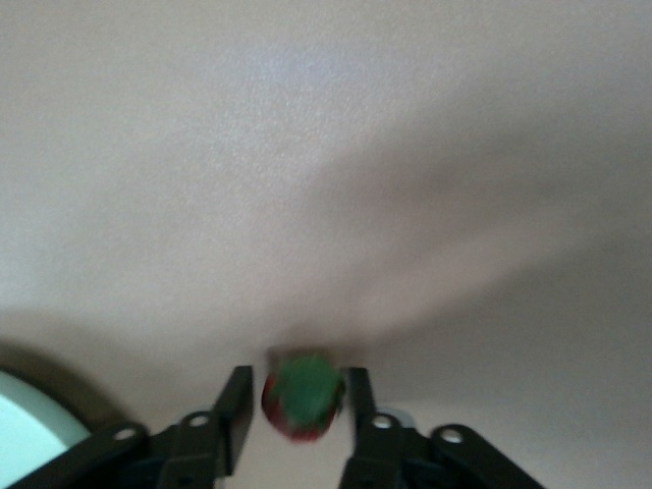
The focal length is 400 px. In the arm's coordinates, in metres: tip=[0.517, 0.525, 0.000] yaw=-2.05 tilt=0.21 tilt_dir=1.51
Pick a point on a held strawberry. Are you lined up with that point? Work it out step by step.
Held strawberry: at (304, 402)
Where the gripper would land: (302, 389)
Offset right in the picture ≈ 0.006 m
Offset up in the picture ≈ 0.006 m (measured in the arm's xy plane; from this camera angle, the point appears below the landing spot)
Picture right, in the arm's axes = (cos(yaw), sin(yaw)) = (cos(-2.05), sin(-2.05)) = (-0.461, -0.887)
Picture up, in the arm's axes = (-sin(yaw), cos(yaw)) = (0.887, -0.461)
Move = offset right · picture right + offset up · picture up = 0.006 · (-0.461, -0.887) + 0.006 · (0.887, -0.461) = (0.003, -0.008) m
New position = tip + move = (0.517, 0.525) + (0.003, -0.008) = (0.520, 0.517) m
Distance to move = √(0.003² + (-0.008)²) = 0.009 m
Lined up (within 0.02 m)? 0.009 < 0.02, so yes
